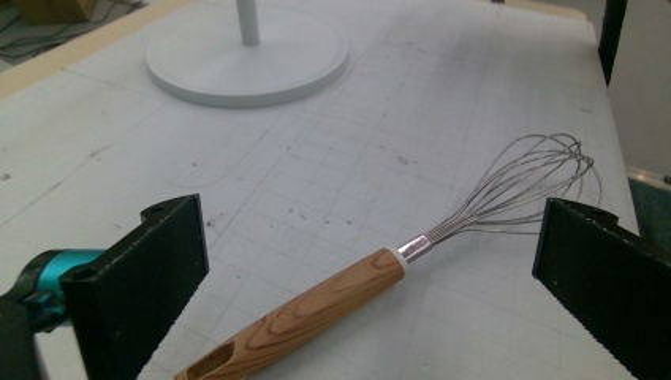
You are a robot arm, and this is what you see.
* **distance the wooden handle located at (x=317, y=304) to pixel (x=32, y=133) (centimeters):** 27
* **camera-nearest of pixel (x=146, y=114) and the wooden handle located at (x=317, y=304):** wooden handle located at (x=317, y=304)
* **range pixel (x=43, y=124) to pixel (x=442, y=24) (centimeters):** 45
* **measured distance pixel (x=265, y=312) to pixel (x=146, y=114) (centimeters):** 21
* **pixel (x=301, y=227) depth estimate (centimeters):** 22
* **distance from pixel (x=51, y=140) to pixel (x=301, y=227) (centimeters):** 22
* **closer to camera (pixel (x=32, y=133) vs pixel (x=442, y=24)):** pixel (x=32, y=133)
